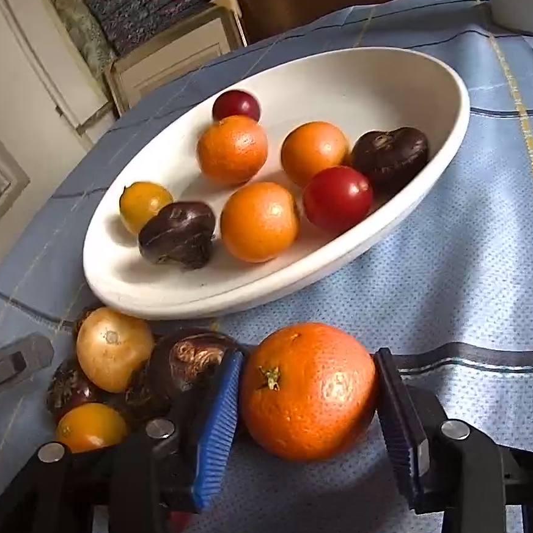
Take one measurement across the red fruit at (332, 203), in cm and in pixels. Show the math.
True size ≈ 3.0 cm
Opposite edges: (313, 223), (362, 174)
Apparent size = sqrt((362 - 313)^2 + (223 - 174)^2) = 69 px
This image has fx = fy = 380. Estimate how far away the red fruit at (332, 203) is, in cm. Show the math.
Distance = focal length * true size / apparent size = 380 * 3.0 / 69 = 16.5 cm
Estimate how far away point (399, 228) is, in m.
0.18
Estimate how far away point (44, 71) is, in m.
1.04
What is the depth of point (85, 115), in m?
1.26
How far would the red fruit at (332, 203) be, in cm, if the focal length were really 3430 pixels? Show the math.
Distance = focal length * true size / apparent size = 3430 * 3.0 / 69 = 149.1 cm
